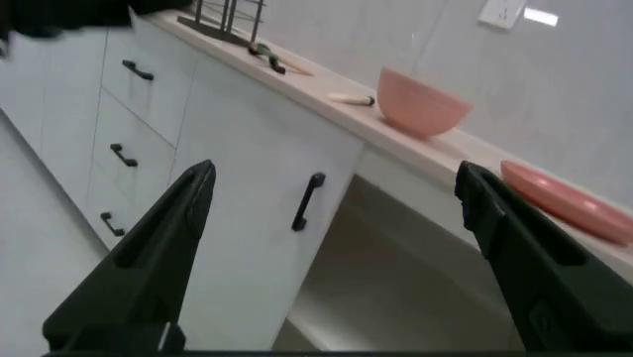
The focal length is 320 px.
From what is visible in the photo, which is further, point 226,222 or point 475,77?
point 475,77

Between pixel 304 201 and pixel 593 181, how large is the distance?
2.438ft

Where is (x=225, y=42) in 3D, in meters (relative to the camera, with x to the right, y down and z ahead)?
(-0.197, -0.294, 0.694)

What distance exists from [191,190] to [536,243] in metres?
0.101

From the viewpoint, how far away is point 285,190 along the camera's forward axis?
526mm

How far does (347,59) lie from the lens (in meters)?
1.087

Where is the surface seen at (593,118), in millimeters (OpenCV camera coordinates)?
(656, -142, 757)

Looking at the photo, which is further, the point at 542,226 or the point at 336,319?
the point at 336,319

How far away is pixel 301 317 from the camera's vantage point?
0.579m

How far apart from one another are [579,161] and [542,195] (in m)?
0.572

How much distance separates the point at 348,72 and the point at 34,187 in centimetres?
122.5

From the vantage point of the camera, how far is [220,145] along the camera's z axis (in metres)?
0.605

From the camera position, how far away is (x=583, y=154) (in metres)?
0.774

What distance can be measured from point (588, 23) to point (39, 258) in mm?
1594

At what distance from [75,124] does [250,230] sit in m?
0.780

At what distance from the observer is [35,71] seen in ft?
3.710

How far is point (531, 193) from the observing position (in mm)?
374

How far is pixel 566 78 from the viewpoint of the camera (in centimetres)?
77.8

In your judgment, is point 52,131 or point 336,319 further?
point 52,131

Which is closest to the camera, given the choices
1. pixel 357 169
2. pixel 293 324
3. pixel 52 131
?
pixel 357 169

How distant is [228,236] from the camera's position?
24.41 inches

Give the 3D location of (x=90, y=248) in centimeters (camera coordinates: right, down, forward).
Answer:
(-72.9, 22.6, 102.9)

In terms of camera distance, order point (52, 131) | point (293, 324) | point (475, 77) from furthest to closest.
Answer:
point (52, 131)
point (475, 77)
point (293, 324)
